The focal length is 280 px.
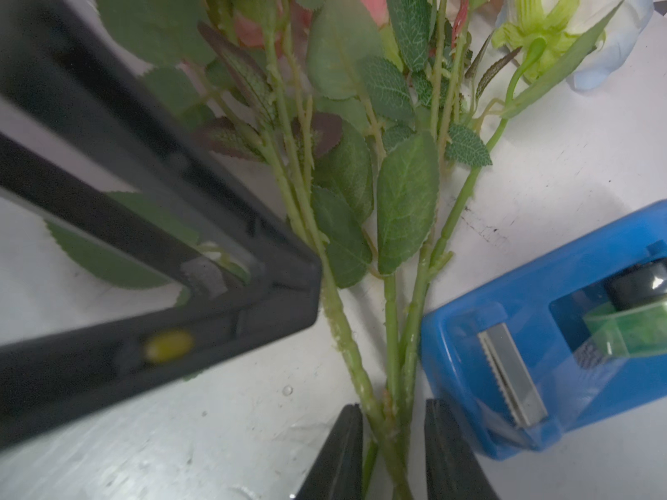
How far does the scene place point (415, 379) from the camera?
104mm

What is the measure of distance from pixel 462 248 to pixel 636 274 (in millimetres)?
62

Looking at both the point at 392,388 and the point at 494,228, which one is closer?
the point at 392,388

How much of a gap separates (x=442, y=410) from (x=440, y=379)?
1.8cm

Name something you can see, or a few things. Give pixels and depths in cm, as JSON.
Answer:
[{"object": "bunched stems", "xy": [389, 346], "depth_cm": 10.1}]

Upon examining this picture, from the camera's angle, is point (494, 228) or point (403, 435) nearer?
point (403, 435)

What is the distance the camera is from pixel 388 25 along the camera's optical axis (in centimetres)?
13.1

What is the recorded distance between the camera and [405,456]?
8.9 cm

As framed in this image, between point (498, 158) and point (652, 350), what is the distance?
114 millimetres

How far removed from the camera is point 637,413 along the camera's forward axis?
108 mm

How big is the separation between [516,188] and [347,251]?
0.366ft

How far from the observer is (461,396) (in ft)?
0.28

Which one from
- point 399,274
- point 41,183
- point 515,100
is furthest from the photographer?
point 515,100

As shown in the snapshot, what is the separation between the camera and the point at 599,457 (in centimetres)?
10.2

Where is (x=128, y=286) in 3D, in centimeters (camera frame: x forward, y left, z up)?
(11.4, 7.7, -1.3)

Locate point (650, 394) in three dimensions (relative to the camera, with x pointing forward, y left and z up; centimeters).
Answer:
(7.6, -9.7, -4.1)

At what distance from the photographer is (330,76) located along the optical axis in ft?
0.42

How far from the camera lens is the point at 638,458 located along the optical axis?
10.2 centimetres
